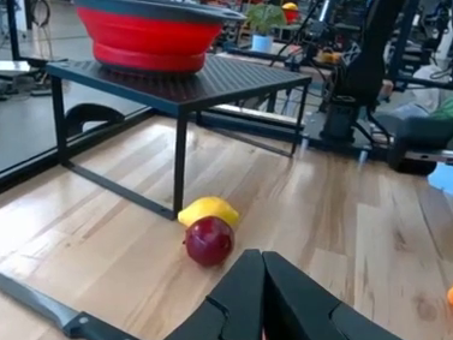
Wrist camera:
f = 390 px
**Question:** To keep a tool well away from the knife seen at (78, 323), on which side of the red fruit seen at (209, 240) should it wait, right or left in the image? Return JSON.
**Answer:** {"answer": "right"}

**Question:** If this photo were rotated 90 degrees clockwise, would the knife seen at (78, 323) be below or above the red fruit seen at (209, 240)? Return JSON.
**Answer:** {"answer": "above"}

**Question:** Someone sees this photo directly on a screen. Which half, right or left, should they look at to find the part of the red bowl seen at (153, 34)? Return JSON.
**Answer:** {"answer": "left"}

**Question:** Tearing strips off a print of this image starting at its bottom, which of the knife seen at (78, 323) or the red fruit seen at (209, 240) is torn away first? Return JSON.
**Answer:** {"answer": "the knife"}

